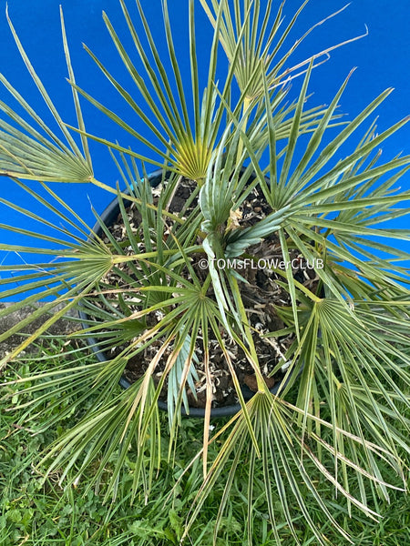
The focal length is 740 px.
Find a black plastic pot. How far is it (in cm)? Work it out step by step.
Pixel: (104, 357)
Opposite edges: (102, 213), (202, 417)
Apparent span = sqrt((202 - 102)^2 + (417 - 213)^2) = 227 px
True span ≈ 37.0 cm
Depth = focal length * true span / apparent span = 740 * 37.0 / 227 = 120.6 cm
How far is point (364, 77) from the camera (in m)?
1.370
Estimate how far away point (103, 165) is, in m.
1.478
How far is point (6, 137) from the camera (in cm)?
96.9
